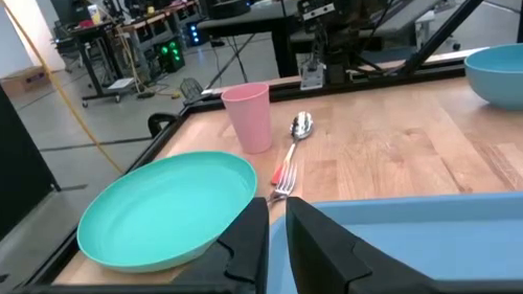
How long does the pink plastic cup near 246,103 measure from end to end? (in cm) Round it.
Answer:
Around 13 centimetres.
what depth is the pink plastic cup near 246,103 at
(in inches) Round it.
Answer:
Around 22 inches.
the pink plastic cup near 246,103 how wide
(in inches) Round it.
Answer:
Around 3 inches.
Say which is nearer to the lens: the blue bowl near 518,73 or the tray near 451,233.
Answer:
The tray.
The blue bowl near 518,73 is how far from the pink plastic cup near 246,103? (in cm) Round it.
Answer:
Around 40 centimetres.
